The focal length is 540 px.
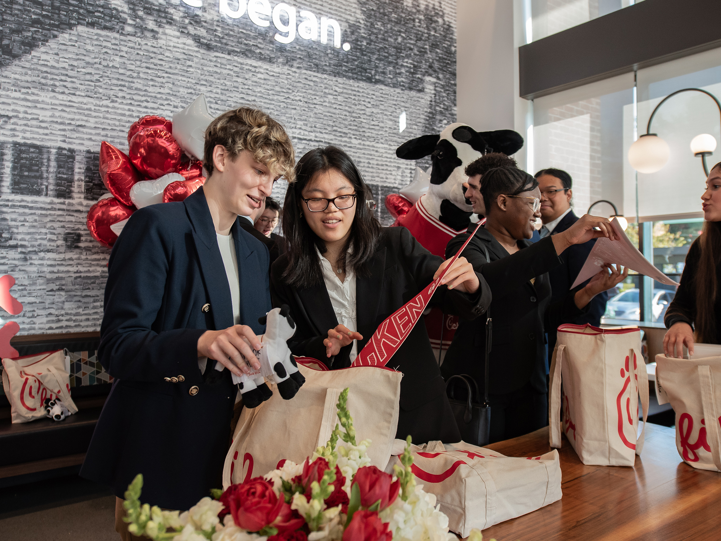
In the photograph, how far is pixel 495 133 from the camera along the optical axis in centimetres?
362

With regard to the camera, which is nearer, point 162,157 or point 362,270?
point 362,270

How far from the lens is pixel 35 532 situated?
2968 millimetres

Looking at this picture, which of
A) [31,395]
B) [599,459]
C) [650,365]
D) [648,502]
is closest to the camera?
[648,502]

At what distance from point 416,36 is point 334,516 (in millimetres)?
5576

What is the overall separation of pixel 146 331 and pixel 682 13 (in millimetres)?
4610

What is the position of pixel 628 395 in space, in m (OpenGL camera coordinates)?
(0.67, -0.31, -1.31)

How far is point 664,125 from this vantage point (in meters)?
4.43

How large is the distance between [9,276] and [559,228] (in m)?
3.25

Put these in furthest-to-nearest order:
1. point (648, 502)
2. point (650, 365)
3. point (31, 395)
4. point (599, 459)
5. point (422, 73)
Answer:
point (422, 73)
point (650, 365)
point (31, 395)
point (599, 459)
point (648, 502)

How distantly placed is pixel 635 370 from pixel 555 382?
0.20 metres

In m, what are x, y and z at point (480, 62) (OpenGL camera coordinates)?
(1.24, 2.15, -5.48)

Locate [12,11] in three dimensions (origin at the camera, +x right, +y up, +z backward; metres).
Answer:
(-2.17, 1.62, -3.42)

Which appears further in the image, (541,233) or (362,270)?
(541,233)

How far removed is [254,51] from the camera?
4.40 metres

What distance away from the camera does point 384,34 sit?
516 cm

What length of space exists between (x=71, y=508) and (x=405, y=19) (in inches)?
194

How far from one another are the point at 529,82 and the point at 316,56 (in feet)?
6.75

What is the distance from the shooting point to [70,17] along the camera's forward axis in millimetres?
3613

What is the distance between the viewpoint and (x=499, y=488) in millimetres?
971

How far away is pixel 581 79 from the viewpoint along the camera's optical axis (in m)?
4.76

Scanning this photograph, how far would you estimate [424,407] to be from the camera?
134cm

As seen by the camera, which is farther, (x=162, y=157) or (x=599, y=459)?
(x=162, y=157)
